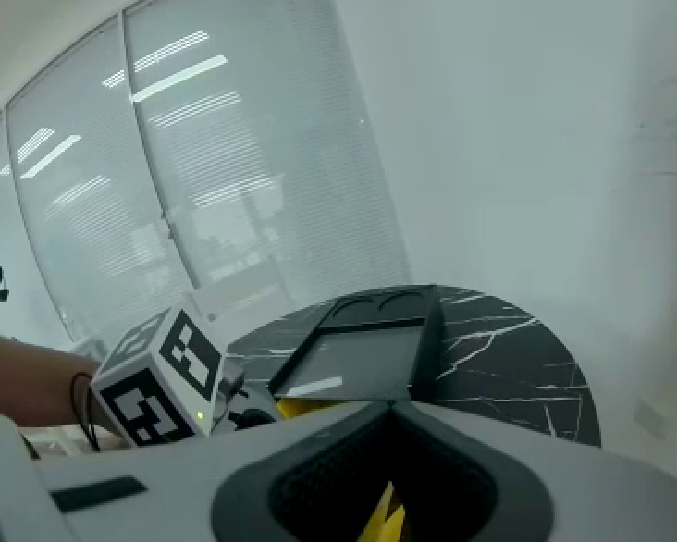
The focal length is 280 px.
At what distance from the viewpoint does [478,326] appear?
435mm

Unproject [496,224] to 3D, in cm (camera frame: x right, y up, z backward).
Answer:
(52.0, 15.6, -82.2)

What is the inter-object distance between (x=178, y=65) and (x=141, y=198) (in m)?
0.685

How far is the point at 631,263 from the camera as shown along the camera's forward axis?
34.5 centimetres

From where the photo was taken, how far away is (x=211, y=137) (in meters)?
1.265

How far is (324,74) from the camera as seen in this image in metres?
1.174

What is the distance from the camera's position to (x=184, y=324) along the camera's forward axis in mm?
200

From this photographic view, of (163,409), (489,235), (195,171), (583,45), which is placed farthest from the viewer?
(195,171)

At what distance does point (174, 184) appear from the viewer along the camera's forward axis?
1.324 metres

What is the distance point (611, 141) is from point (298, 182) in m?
1.221

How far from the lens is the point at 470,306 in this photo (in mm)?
499

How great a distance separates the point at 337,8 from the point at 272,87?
19.81 inches

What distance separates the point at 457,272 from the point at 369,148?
74.7cm

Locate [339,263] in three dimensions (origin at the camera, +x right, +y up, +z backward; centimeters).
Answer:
(0.3, 3.8, -143.7)

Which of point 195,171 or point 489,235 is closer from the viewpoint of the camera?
point 489,235

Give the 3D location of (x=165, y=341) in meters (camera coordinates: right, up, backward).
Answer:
(-0.112, -0.044, -0.171)

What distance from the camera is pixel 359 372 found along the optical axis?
351 mm

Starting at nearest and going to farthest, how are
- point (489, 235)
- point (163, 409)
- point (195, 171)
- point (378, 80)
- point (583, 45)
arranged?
1. point (163, 409)
2. point (583, 45)
3. point (489, 235)
4. point (378, 80)
5. point (195, 171)

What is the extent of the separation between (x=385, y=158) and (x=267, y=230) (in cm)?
67.5

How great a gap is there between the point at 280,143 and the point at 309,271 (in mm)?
638

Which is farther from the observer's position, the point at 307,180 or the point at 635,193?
the point at 307,180

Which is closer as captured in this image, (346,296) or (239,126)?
(346,296)

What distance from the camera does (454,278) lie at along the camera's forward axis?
134.4 centimetres
